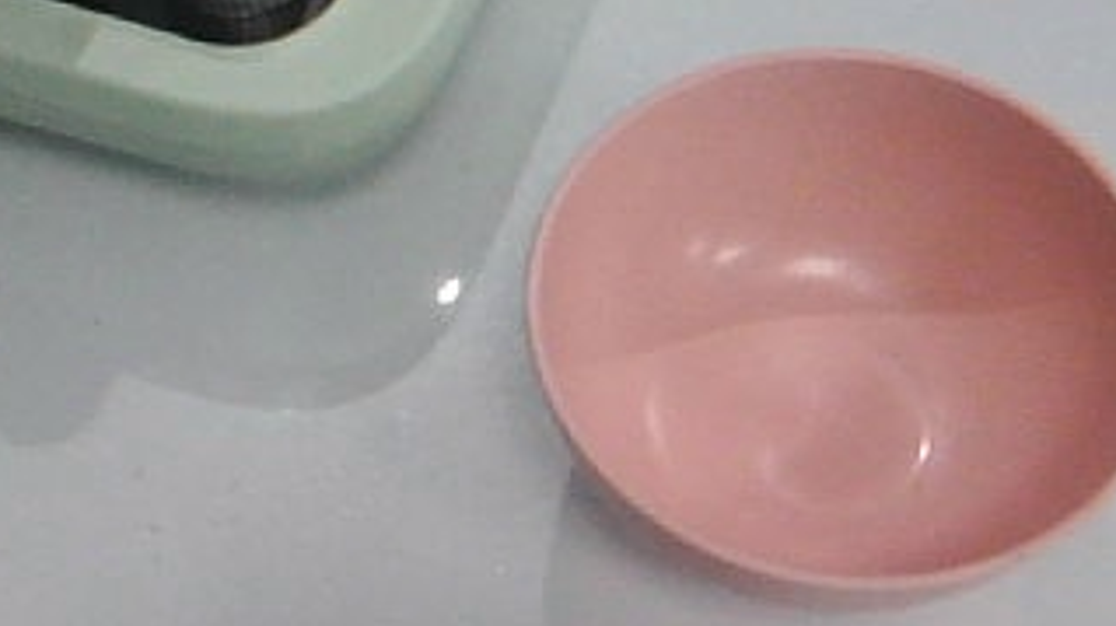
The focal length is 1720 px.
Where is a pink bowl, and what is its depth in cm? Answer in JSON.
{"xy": [851, 337], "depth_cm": 40.7}
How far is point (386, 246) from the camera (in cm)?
43.7
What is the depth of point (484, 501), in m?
0.405
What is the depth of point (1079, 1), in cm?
47.5
